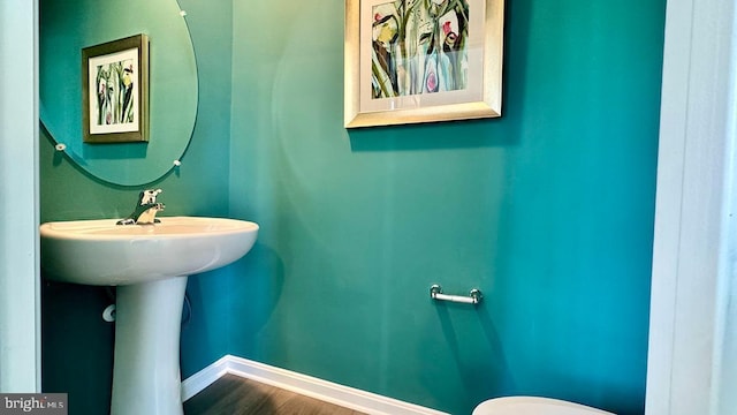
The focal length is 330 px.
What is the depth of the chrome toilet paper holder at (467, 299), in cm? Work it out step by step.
Endpoints: (429, 291), (482, 297)
True size ≈ 19.1 cm
Size in the image = √((482 - 429)² + (297 - 291)²) = 53 px
Distance from the camera = focal length · true size / size in the image = 330 · 19.1 / 53 = 118.9 cm
